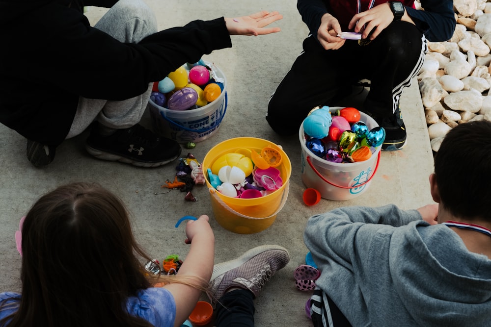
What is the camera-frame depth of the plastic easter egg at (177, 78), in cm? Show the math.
Opposite edges: (168, 77), (186, 68)
True size parallel to the image plane ≈ 8.3 cm
Size in pixels = √((186 − 168)² + (77 − 68)²) = 20 px
Focal length ≈ 460 px
Depth = focal length × true size ÷ size in pixels = 460 × 8.3 ÷ 20 = 190.9 cm
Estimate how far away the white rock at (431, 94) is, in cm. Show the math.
Opposite edges: (430, 77), (430, 108)
True size parallel to the image plane ≈ 15.1 cm
Size in pixels = 108 − 77 = 31 px
Depth = focal length × true size ÷ size in pixels = 460 × 15.1 ÷ 31 = 224.1 cm
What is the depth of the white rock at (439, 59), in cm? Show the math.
Opposite edges: (428, 52), (445, 65)
True size parallel to the image plane ≈ 11.9 cm
Size in pixels = √((445 − 428)² + (65 − 52)²) = 21 px
Depth = focal length × true size ÷ size in pixels = 460 × 11.9 ÷ 21 = 260.7 cm
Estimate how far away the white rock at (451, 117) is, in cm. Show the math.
Opposite edges: (441, 116), (461, 116)
True size parallel to the image plane ≈ 9.7 cm
Size in pixels = 461 − 441 = 20 px
Depth = focal length × true size ÷ size in pixels = 460 × 9.7 ÷ 20 = 223.1 cm
